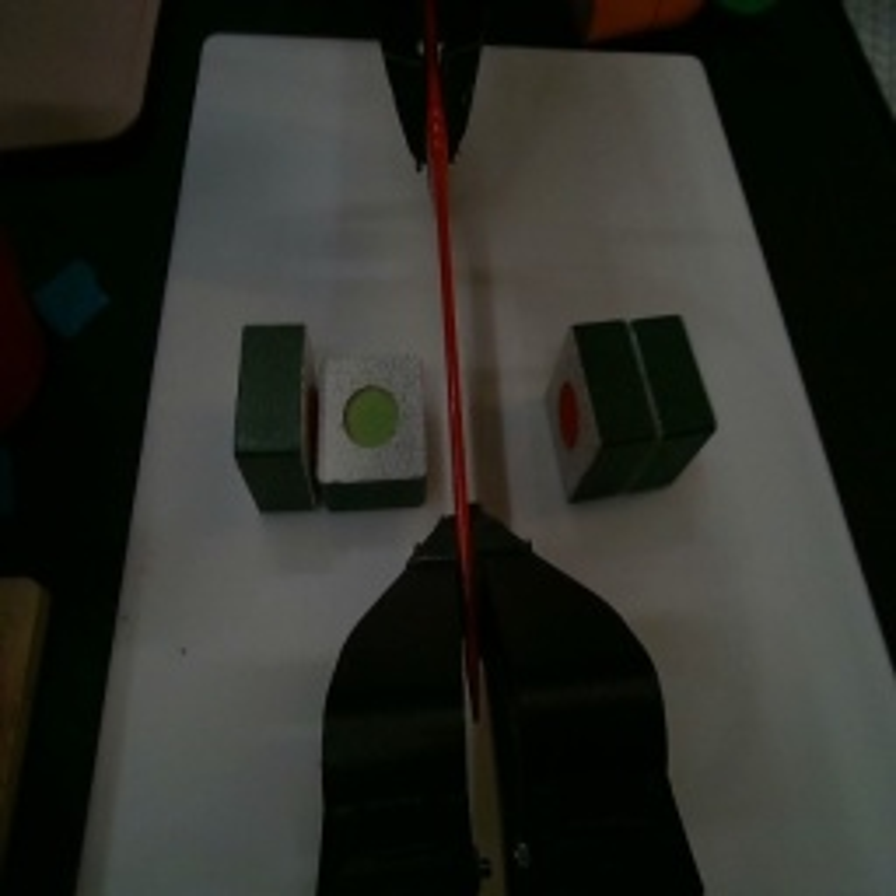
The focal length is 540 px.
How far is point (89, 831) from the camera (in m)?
0.145
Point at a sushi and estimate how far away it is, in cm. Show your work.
Location: (334, 418)
Opposite edges: (320, 432), (425, 432)
Apparent span = 425 − 320 = 105 px
Physical span ≈ 3.1 cm
Distance from the camera = focal length × physical span ÷ apparent span = 540 × 3.1 ÷ 105 = 15.9 cm
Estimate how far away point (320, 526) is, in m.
0.175
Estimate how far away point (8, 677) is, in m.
0.150
